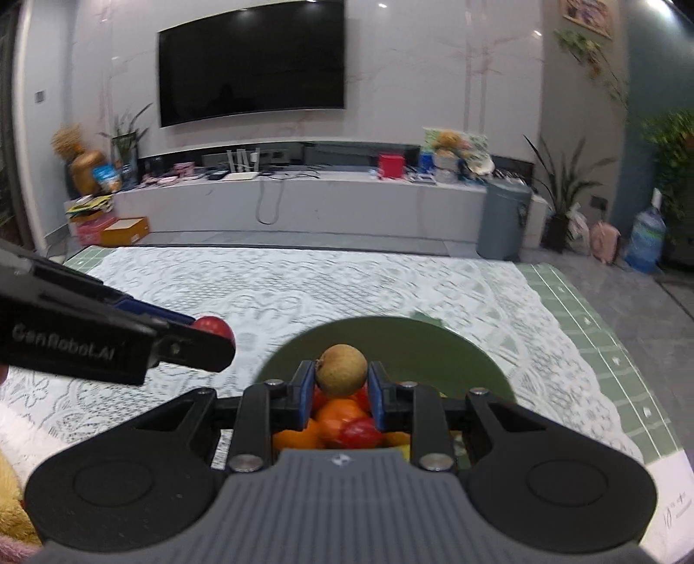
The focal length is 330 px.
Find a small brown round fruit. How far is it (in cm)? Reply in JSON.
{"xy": [340, 370], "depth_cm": 13.6}
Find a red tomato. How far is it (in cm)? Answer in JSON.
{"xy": [360, 434], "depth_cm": 21.5}
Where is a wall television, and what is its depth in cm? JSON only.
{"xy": [251, 60], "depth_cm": 146.3}
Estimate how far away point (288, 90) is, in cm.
155.4
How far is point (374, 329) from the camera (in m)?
0.30
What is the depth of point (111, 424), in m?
0.26
